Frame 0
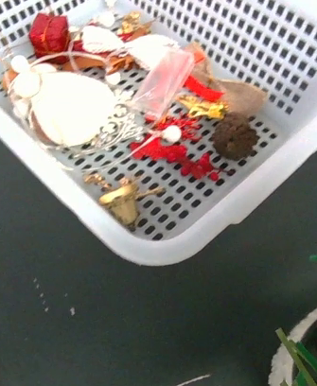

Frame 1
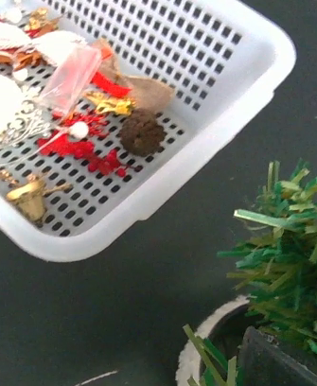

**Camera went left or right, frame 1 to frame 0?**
left

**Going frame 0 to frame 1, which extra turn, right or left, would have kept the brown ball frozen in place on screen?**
left

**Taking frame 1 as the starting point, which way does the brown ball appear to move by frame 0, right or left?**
right

